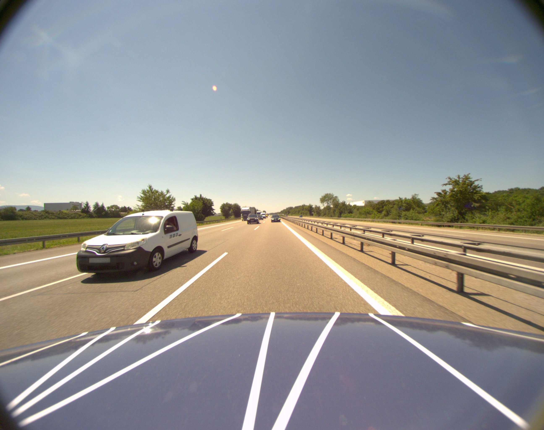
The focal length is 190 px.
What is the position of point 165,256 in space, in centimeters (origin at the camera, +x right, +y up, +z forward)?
(-337, -124, 599)

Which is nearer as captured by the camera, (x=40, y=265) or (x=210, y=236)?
(x=40, y=265)

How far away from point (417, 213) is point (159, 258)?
132 feet

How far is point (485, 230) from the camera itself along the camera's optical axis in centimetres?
2201

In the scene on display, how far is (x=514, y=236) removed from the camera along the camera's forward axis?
53.4ft

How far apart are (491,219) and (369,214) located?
30.8 metres

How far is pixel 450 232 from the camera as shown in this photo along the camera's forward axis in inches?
755

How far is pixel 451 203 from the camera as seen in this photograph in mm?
26844

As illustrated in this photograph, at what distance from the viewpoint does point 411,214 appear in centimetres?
3504

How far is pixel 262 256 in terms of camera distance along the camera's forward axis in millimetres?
7645

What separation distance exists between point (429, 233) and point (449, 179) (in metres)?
15.7

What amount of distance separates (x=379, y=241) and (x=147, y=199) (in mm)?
32616

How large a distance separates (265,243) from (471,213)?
98.7 ft

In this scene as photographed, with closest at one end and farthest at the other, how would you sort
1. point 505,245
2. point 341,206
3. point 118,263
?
point 118,263
point 505,245
point 341,206

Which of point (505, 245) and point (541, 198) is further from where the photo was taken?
point (541, 198)

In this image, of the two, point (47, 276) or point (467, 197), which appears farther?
point (467, 197)

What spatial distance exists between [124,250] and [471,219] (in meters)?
34.9

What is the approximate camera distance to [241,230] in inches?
826

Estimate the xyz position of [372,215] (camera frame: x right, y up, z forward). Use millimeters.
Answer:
(25961, 518, 49783)

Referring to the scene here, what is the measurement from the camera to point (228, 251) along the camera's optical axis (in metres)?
8.97

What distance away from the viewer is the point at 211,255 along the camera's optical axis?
319 inches

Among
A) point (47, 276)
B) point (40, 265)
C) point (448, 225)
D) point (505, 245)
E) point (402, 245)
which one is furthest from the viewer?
point (448, 225)

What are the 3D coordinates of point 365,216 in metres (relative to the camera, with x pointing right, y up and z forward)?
(25.42, 0.16, 52.54)
